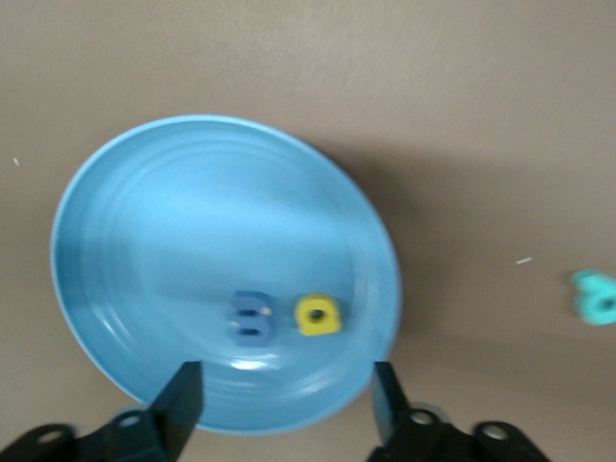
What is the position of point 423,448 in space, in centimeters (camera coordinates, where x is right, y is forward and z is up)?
(2.9, 9.6, -5.5)

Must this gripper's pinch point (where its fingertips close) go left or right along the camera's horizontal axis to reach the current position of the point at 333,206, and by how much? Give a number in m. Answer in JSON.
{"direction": "right", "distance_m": 0.022}

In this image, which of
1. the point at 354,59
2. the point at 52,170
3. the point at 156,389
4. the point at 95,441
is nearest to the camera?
the point at 95,441

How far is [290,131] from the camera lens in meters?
0.20

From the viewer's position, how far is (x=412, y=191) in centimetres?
20.4

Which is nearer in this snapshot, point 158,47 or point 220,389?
point 158,47

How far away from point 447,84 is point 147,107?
0.16 m

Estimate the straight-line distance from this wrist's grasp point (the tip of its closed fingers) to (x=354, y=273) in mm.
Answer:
74

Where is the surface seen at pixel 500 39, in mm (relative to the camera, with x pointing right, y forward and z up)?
(91, 176, 93)

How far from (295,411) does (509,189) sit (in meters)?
0.18

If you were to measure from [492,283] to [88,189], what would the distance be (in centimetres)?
23.3

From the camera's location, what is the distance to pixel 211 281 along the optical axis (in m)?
0.23

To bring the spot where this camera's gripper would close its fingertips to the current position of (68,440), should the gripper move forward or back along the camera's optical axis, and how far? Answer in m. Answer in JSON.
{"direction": "back", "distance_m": 0.064}

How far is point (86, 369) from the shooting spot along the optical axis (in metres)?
0.27

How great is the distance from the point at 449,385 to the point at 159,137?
0.23m

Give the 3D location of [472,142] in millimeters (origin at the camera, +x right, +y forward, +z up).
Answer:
(84, 193, 48)

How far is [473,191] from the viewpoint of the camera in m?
0.20

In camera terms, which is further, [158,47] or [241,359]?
[241,359]

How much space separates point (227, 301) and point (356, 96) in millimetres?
142

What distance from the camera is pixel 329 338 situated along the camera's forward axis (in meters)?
0.23

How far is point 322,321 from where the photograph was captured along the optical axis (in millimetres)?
223

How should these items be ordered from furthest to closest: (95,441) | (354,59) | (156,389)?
(156,389) > (354,59) > (95,441)

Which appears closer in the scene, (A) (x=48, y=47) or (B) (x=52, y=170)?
(A) (x=48, y=47)

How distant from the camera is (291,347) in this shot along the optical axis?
23.8 cm

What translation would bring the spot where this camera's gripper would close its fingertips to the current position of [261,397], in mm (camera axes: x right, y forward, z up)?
(-23, 82, -45)

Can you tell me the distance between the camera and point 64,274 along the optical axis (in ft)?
0.71
